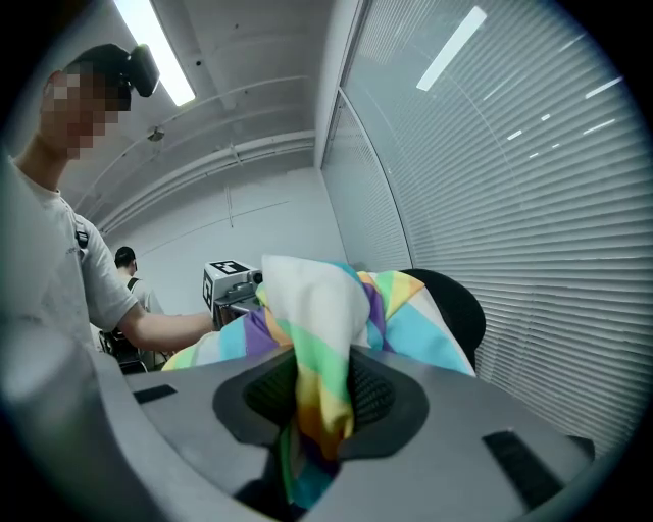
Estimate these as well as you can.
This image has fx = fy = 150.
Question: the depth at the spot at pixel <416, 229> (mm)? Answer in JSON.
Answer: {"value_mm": 661}

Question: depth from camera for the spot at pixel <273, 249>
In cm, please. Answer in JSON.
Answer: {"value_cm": 189.3}

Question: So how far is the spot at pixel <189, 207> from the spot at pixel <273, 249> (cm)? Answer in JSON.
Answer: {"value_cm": 152.4}

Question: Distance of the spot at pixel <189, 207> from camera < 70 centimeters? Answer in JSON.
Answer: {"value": false}

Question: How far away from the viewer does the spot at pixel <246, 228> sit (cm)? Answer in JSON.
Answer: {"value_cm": 187.3}

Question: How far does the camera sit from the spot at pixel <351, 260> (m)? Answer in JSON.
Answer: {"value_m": 1.667}

